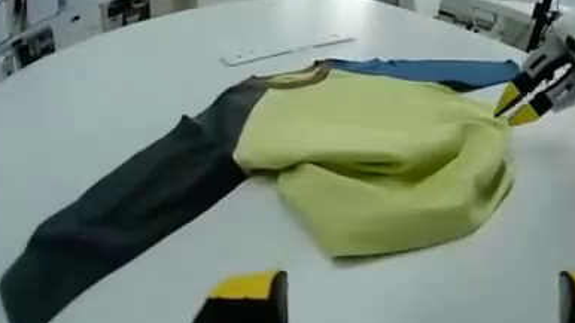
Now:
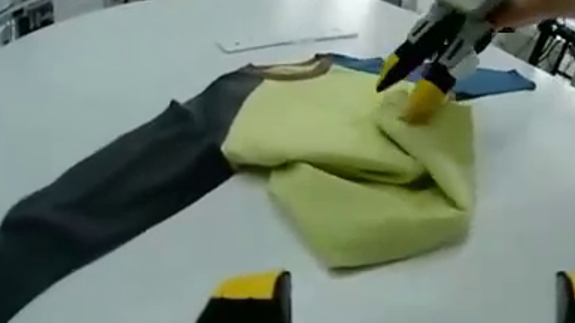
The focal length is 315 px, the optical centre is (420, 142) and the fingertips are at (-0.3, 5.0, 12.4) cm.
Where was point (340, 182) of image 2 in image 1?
[343, 179]
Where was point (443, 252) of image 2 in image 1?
[449, 238]
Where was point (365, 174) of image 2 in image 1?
[368, 168]
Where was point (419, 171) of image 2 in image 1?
[419, 160]
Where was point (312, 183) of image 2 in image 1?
[317, 182]
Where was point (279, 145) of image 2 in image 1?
[286, 148]
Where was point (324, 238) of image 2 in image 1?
[332, 233]
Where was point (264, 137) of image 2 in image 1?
[272, 143]
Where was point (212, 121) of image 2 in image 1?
[222, 132]
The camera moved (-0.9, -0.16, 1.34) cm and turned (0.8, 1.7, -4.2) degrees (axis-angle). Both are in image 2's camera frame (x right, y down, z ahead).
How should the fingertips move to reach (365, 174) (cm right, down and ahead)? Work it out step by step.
Same point in image 1: (368, 168)
Lens distortion: small
Without the rotation = (368, 168) rotated by (-0.8, -1.7, 4.2) degrees = (356, 168)
Parallax in x = 356 - 365 = -9 px, too small to triangulate
Depth ≈ 26.1 cm
Right of the camera = (x - centre x) · depth / focal length = (365 - 420) · 26.1 / 315 = -4.6 cm
Down from the camera = (y - centre y) · depth / focal length = (174 - 142) · 26.1 / 315 = 2.7 cm
Offset = (right, down, depth) - fingertips = (-4.6, 2.7, 26.1) - (-0.3, 5.0, 12.4) = (-4.3, -2.3, 13.7) cm
Between the fingers? no
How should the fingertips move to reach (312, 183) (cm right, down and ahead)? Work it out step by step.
Same point in image 1: (317, 182)
Lens distortion: small
Without the rotation = (317, 182) rotated by (-0.8, -1.7, 4.2) degrees = (304, 179)
Parallax in x = 304 - 312 = -8 px, too small to triangulate
Depth ≈ 22.8 cm
Right of the camera ≈ -8.2 cm
Down from the camera ≈ 3.1 cm
Offset = (right, down, depth) - fingertips = (-8.2, 3.1, 22.8) - (-0.3, 5.0, 12.4) = (-7.9, -1.9, 10.4) cm
Between the fingers? no
